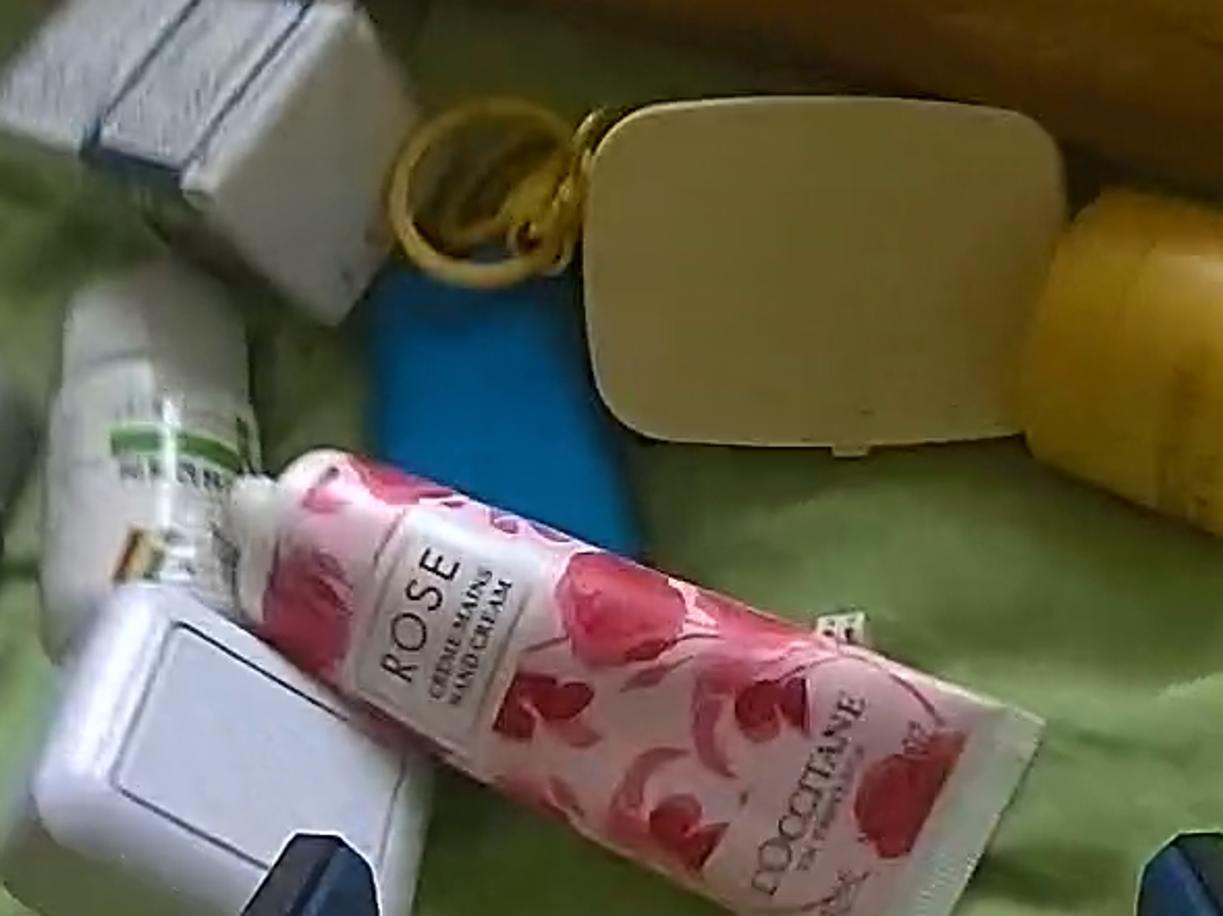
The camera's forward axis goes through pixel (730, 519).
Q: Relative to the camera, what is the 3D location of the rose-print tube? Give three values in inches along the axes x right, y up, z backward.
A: (0.1, -1.0, -5.7)
